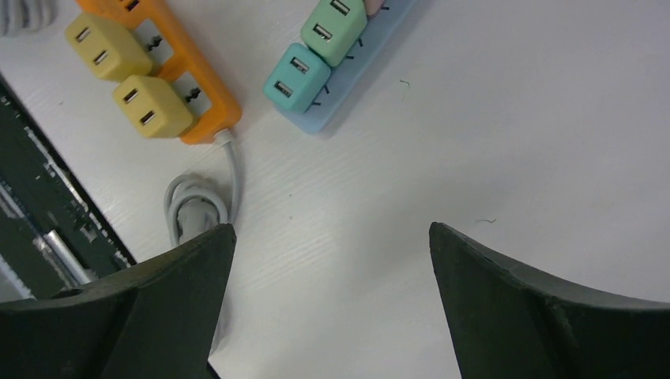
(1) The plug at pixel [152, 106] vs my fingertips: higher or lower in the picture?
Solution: Higher.
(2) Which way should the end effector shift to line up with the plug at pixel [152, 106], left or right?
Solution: Left.
